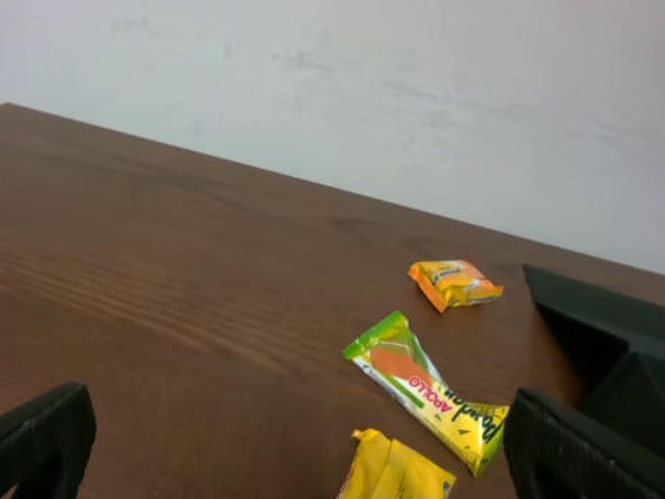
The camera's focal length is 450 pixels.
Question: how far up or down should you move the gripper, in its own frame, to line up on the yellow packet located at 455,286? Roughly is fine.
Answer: Down by 14 centimetres

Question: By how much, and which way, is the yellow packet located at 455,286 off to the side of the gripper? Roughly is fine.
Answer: Right by 15 centimetres

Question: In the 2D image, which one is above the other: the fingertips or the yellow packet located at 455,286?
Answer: The yellow packet located at 455,286

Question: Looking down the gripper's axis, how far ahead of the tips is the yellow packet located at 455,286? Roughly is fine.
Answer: Approximately 29 centimetres

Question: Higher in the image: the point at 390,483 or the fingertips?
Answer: The fingertips

